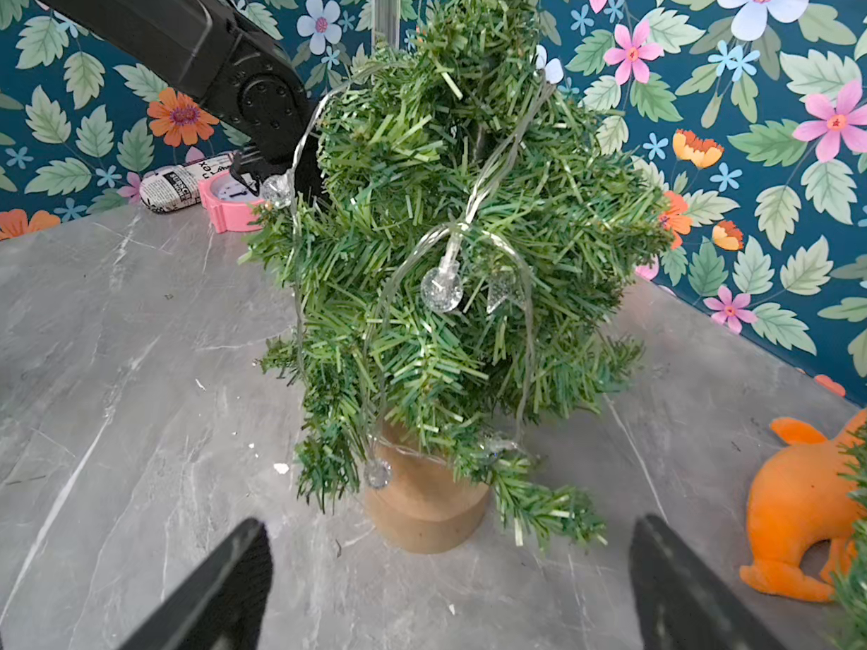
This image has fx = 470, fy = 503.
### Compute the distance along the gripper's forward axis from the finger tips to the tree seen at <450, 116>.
The tree seen at <450, 116> is 15 cm ahead.

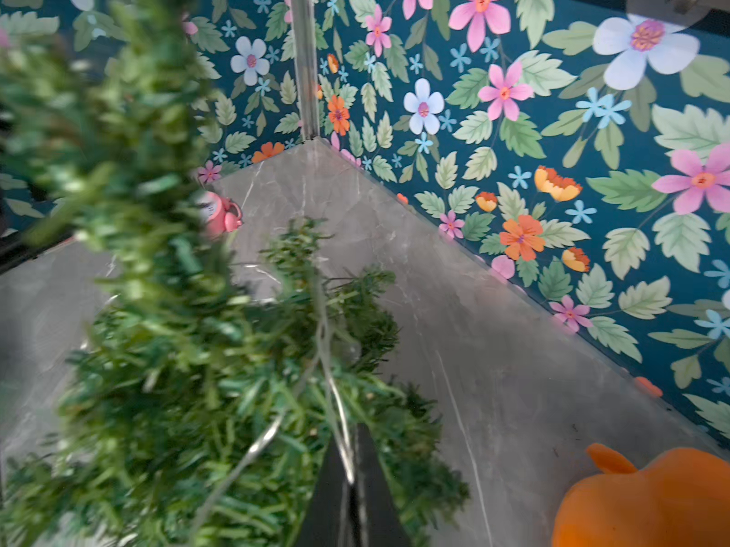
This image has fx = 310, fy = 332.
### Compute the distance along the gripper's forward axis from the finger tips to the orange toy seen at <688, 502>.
The orange toy seen at <688, 502> is 11 cm ahead.

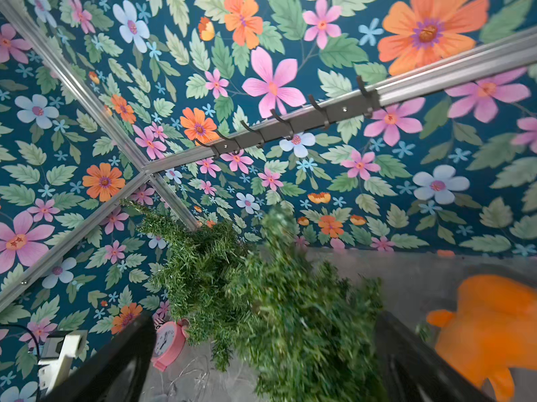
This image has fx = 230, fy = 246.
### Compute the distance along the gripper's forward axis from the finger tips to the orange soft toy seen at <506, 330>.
The orange soft toy seen at <506, 330> is 15 cm ahead.

